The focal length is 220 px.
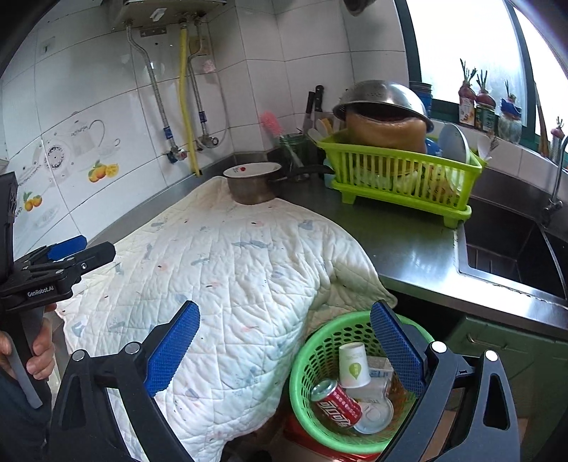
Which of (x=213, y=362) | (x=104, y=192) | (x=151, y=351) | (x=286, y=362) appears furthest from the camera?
(x=104, y=192)

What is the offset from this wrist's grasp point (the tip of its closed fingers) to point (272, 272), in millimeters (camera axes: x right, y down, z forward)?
(-21, 21, 285)

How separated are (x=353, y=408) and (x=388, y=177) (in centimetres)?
51.6

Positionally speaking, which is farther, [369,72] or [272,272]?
[369,72]

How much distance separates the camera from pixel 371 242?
0.452 meters

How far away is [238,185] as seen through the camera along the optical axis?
636 millimetres

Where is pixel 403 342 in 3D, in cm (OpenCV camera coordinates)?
(5.1, 4.2, 7.6)

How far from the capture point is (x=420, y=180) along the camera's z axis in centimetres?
42.4

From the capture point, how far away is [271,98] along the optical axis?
685mm

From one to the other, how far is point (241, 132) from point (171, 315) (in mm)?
674

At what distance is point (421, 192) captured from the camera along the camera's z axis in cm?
44.3

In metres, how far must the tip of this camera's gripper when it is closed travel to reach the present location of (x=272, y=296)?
0.245

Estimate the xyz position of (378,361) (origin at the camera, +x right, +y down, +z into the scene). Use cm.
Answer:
(21.0, 26.3, 39.6)

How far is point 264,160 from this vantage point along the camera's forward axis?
0.756m

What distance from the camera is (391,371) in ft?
1.191

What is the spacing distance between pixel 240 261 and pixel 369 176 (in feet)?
1.229

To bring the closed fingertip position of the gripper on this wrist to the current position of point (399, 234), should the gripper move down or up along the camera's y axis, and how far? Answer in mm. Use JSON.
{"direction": "up", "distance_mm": 55}

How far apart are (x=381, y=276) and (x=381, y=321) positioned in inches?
12.23

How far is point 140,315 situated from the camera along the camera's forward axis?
0.365 m

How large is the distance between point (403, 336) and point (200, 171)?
0.774 metres

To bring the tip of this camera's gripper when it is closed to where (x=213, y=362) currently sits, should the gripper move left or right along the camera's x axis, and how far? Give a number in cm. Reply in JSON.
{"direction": "left", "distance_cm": 10.4}

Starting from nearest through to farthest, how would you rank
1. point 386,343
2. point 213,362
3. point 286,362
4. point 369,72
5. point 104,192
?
point 386,343 → point 213,362 → point 286,362 → point 104,192 → point 369,72

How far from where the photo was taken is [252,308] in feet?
1.160

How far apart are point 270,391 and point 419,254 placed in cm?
40.4

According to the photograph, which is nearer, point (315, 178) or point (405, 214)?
point (405, 214)

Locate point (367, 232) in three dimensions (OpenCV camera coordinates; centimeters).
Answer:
(19.6, -2.1, 48.1)

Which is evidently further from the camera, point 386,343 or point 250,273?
point 250,273
